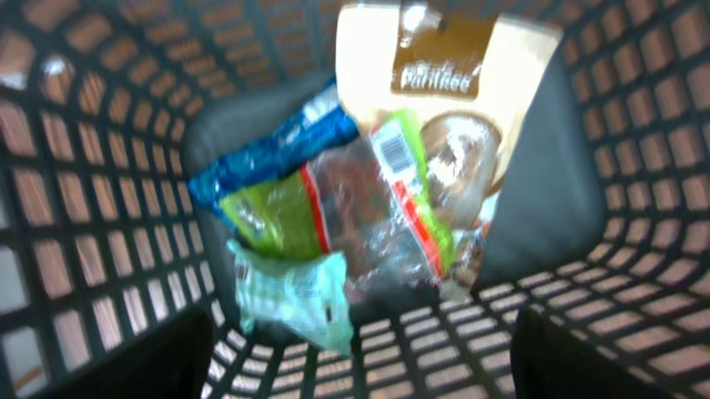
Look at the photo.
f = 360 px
the spot at pixel column 452, row 354 depth	237 mm
distance from the spot at pixel column 18, row 147 to the spot at pixel column 91, row 206	45 mm
camera range to the spot at pixel column 97, row 84	213 mm
extra depth of the spot at pixel column 283, row 123 over the spot at pixel column 91, row 206	103 mm
measured depth of the spot at pixel column 18, row 147	167 mm
